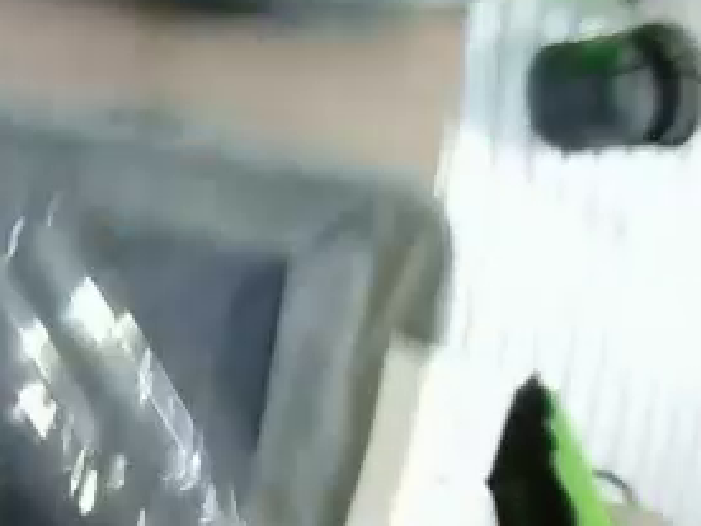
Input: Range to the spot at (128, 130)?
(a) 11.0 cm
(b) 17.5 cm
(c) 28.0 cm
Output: c
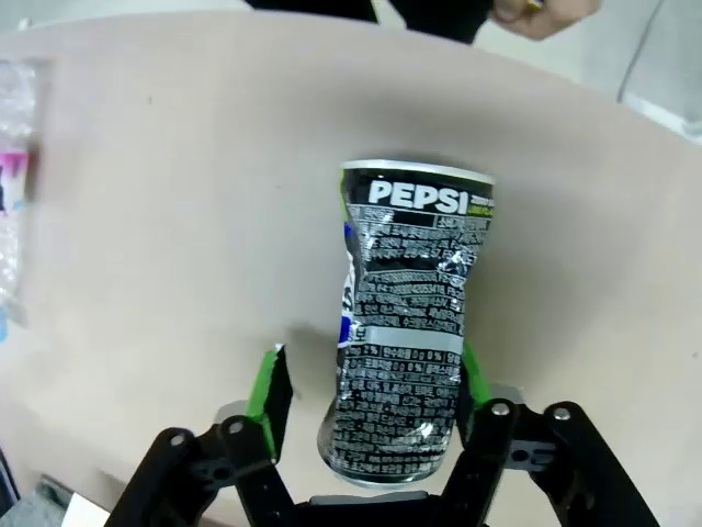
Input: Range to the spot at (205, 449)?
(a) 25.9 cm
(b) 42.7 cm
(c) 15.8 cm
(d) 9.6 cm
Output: d
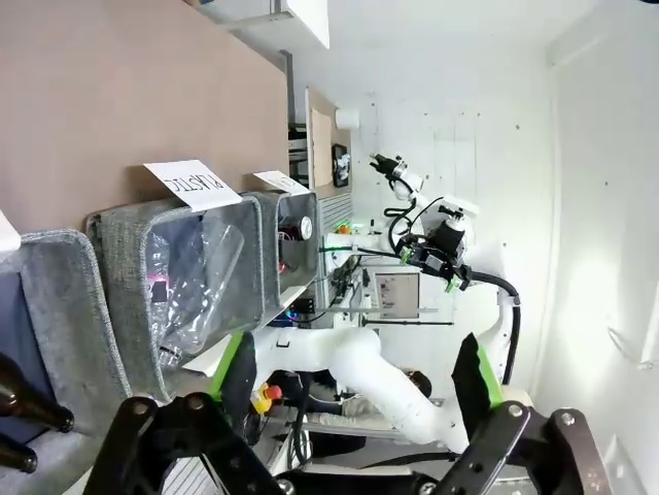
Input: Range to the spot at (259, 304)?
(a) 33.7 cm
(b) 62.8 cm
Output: b
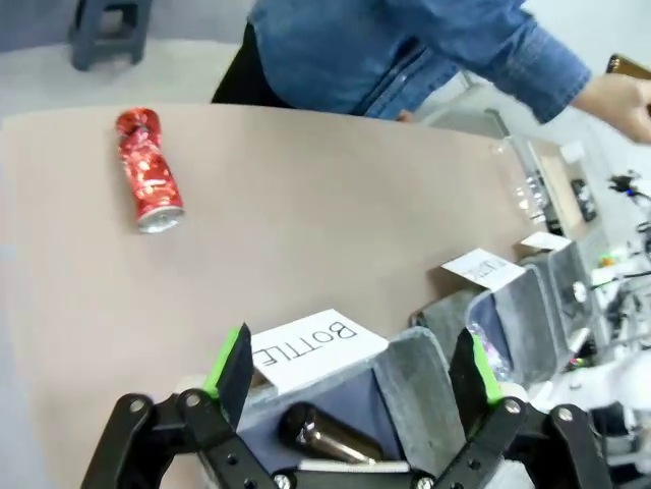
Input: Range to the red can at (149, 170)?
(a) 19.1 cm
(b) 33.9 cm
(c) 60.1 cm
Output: b
